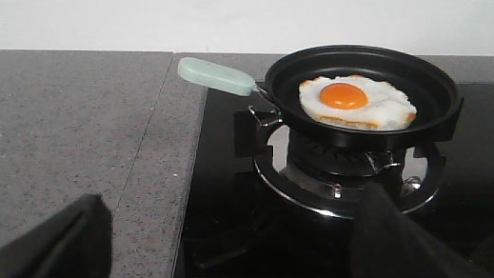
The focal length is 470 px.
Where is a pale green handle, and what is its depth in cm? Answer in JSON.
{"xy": [216, 75], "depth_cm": 37.3}
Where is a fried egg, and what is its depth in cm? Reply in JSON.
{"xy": [356, 102], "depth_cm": 41.1}
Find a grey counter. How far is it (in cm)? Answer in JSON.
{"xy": [44, 148], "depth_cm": 48.9}
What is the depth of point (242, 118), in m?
0.418
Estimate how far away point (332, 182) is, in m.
0.412
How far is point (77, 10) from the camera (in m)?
0.671
